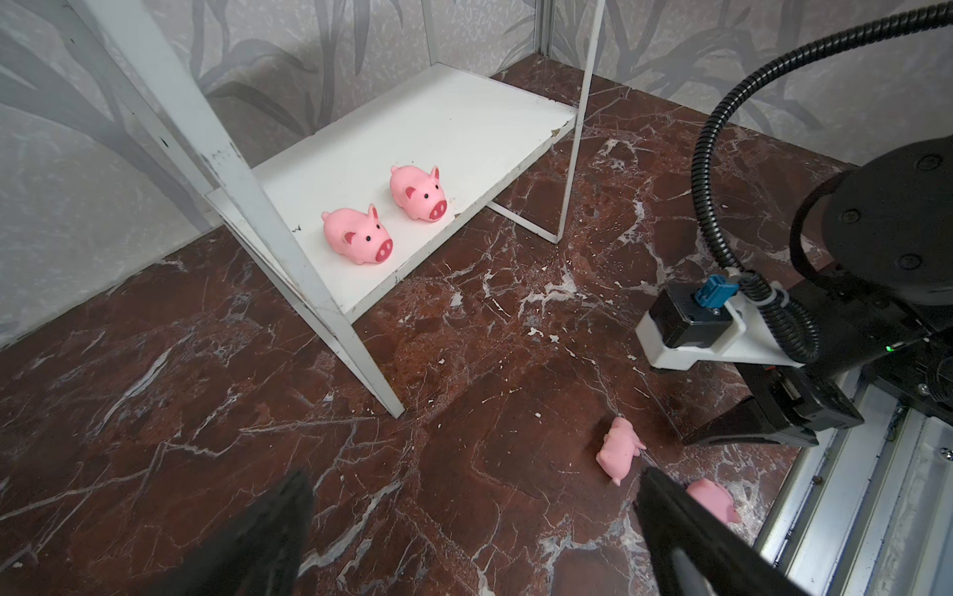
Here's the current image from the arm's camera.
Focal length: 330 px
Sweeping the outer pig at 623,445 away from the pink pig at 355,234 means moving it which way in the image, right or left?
right
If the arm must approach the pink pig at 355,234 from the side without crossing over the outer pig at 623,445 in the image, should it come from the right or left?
left
